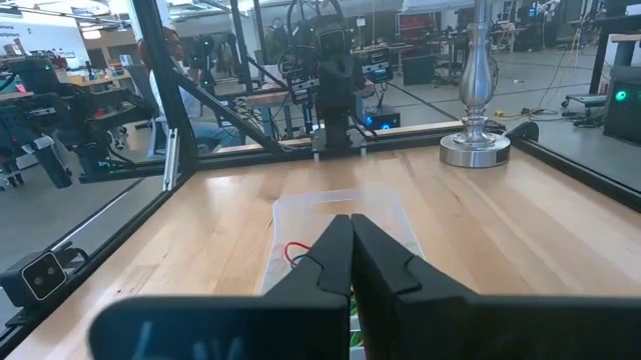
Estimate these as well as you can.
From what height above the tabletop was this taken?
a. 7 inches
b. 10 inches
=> b
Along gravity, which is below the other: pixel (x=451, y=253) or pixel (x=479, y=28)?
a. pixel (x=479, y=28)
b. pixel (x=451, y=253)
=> b
